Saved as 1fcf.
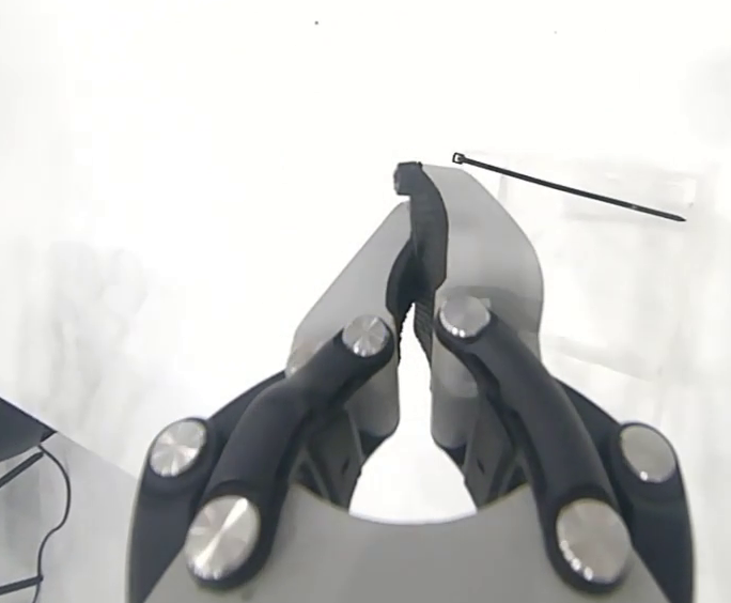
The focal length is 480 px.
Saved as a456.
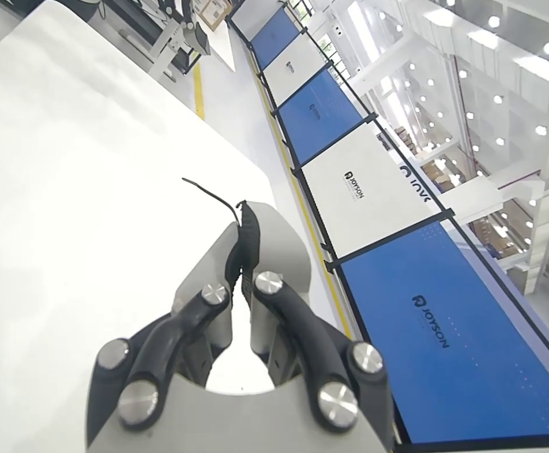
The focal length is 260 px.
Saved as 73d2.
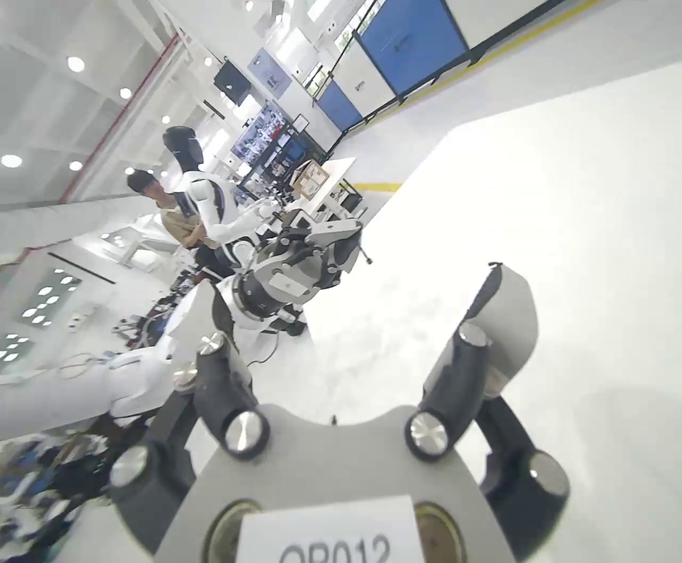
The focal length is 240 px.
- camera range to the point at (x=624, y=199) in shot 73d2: 22.4 cm
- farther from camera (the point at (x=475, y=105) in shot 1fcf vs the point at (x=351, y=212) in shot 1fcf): the point at (x=351, y=212) in shot 1fcf
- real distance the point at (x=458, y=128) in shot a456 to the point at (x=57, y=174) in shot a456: 577.2 cm
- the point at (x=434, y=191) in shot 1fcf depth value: 11.2 cm
